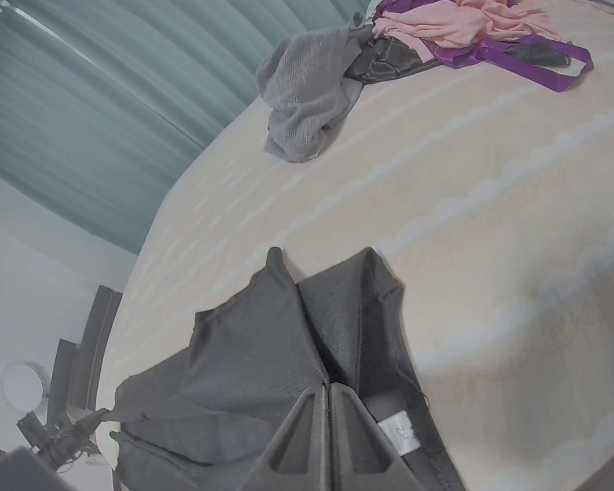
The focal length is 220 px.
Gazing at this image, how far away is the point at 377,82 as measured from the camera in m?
0.295

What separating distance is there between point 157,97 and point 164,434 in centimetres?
179.3

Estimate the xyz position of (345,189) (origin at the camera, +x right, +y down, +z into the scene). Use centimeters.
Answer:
(3.6, -5.3, 20.5)

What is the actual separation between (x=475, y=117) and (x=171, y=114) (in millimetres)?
1763

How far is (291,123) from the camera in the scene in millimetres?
247

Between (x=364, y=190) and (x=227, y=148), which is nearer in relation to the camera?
(x=364, y=190)

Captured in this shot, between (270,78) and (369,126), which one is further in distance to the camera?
(270,78)

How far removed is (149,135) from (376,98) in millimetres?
1791

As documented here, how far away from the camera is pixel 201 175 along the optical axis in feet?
2.465

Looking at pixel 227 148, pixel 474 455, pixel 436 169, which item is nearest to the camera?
pixel 474 455

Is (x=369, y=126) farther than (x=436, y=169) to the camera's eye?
Yes

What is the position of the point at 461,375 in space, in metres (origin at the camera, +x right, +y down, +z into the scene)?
(0.075, 0.062, 0.081)

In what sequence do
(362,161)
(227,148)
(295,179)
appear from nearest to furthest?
(362,161), (295,179), (227,148)

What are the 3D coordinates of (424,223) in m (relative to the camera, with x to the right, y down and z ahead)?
(0.078, -0.016, 0.137)

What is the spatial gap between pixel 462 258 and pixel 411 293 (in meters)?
0.037

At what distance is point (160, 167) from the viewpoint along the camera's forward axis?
1.575 m

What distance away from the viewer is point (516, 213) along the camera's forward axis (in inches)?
3.91

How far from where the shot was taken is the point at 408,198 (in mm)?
155

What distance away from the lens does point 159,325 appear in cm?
34.9

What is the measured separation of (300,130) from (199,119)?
1.509 metres

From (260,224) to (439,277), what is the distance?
212 millimetres

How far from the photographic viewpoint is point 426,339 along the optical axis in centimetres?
10.1

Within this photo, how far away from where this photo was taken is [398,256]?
0.450 feet
